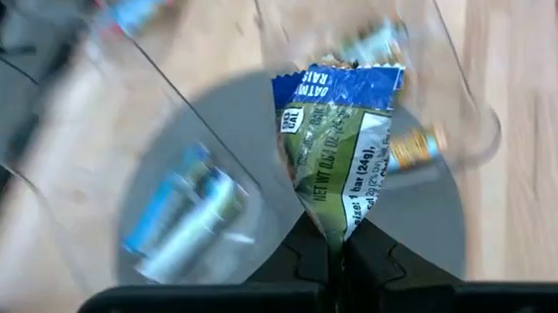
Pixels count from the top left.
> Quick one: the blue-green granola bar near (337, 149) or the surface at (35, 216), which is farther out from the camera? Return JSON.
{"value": "surface at (35, 216)"}
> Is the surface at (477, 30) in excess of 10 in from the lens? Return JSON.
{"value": true}
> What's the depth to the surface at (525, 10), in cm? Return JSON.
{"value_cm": 34.8}
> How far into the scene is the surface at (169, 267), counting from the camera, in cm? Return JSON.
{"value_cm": 34.1}
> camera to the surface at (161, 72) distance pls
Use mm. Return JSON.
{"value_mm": 434}
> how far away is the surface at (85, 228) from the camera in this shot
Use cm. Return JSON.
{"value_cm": 38.3}
